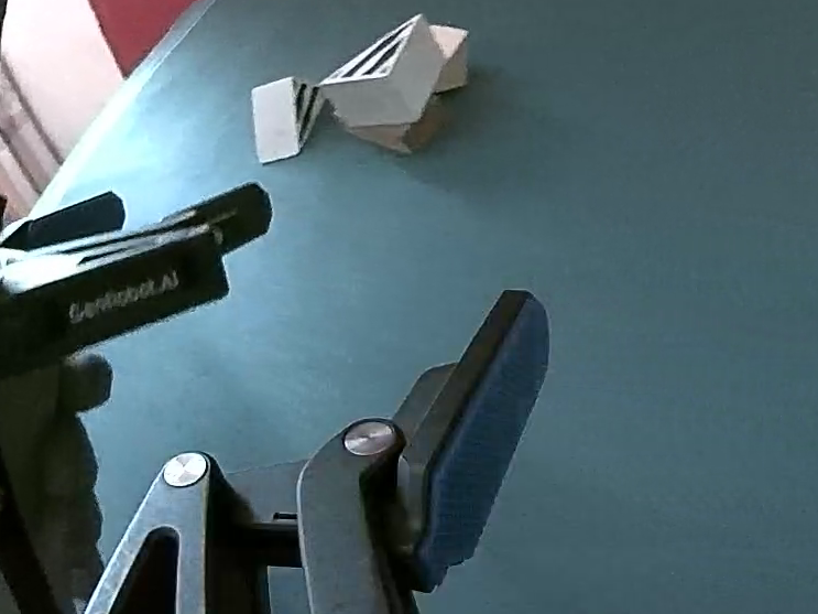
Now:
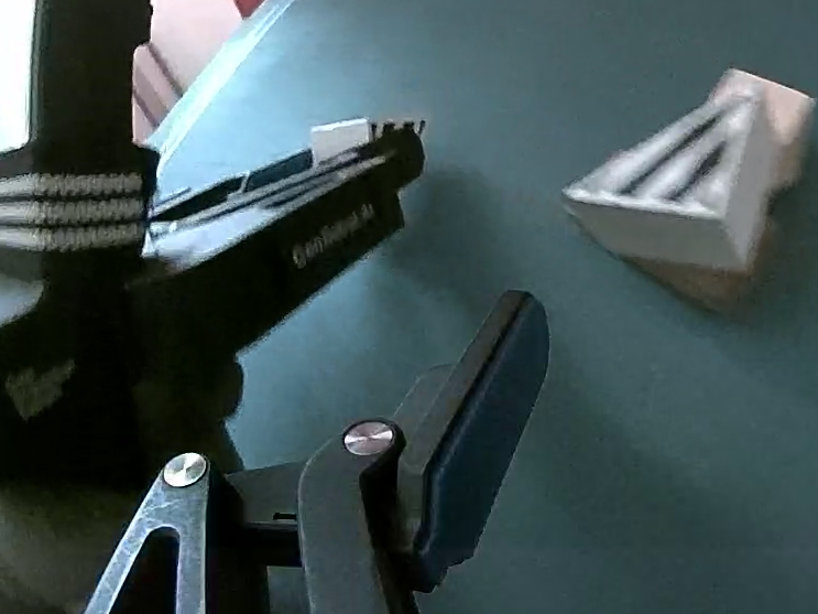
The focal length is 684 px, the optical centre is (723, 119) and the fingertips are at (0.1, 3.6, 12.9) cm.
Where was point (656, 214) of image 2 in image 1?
[358, 82]
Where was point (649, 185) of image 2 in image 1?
[358, 70]
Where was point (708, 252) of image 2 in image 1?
[394, 110]
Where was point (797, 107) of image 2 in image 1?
[460, 39]
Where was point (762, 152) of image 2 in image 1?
[425, 52]
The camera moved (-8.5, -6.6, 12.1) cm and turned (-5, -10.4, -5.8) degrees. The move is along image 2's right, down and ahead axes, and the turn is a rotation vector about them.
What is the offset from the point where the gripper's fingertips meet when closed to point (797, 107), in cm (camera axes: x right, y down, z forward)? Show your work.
Match in image 1: (460, 39)
Lens distortion: too large to triangulate
Depth ≈ 20.5 cm
Right of the camera = (x - centre x) · depth / focal length = (797 - 723) · 20.5 / 684 = 2.2 cm
Down from the camera = (y - centre y) · depth / focal length = (107 - 119) · 20.5 / 684 = -0.4 cm
Offset = (right, down, depth) - fingertips = (2.2, -0.4, 20.5) - (0.1, 3.6, 12.9) = (2.1, -4.0, 7.6) cm
Between the fingers? no
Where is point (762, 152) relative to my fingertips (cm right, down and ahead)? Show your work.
Match in image 1: (425, 52)
Lens distortion: too large to triangulate
Depth ≈ 18.8 cm
Right of the camera = (x - centre x) · depth / focal length = (762 - 723) · 18.8 / 684 = 1.1 cm
Down from the camera = (y - centre y) · depth / focal length = (152 - 119) · 18.8 / 684 = 0.9 cm
Offset = (right, down, depth) - fingertips = (1.1, 0.9, 18.8) - (0.1, 3.6, 12.9) = (1.0, -2.7, 5.9) cm
Between the fingers? no
